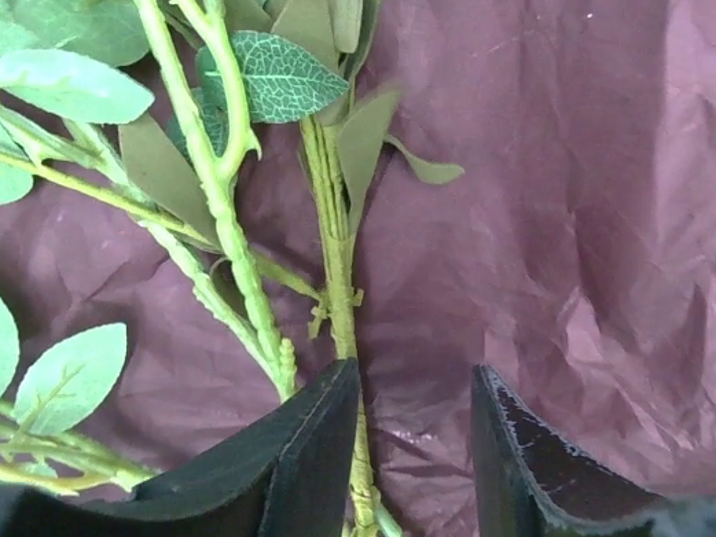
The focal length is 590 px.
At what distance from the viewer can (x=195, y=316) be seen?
166 millimetres

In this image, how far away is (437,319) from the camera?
15.3cm

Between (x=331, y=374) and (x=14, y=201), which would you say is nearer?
(x=331, y=374)

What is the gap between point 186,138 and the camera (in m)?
0.125

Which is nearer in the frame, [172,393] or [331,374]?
[331,374]

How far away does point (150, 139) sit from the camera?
132 mm

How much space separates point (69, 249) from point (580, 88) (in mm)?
136

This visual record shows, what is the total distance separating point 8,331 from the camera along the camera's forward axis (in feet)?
0.535

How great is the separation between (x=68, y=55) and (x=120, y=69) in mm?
21

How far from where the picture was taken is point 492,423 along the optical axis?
0.321ft

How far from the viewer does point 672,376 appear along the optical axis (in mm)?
144

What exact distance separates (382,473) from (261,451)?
87 mm

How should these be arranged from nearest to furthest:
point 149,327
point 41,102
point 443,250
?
1. point 41,102
2. point 443,250
3. point 149,327

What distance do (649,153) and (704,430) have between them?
0.077 metres

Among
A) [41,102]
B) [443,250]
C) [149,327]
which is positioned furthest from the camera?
[149,327]

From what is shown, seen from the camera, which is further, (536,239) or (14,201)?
(14,201)

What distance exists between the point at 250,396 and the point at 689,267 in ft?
0.395

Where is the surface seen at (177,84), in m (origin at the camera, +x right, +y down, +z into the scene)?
(-0.034, -0.036, 0.121)

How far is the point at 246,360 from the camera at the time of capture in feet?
0.545

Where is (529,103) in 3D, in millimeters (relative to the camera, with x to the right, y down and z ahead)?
(40, -38, 134)

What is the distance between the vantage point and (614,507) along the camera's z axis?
6.1cm

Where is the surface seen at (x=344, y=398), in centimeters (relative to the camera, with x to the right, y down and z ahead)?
(-0.2, 2.8, 12.6)

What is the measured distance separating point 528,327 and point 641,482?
0.057 m
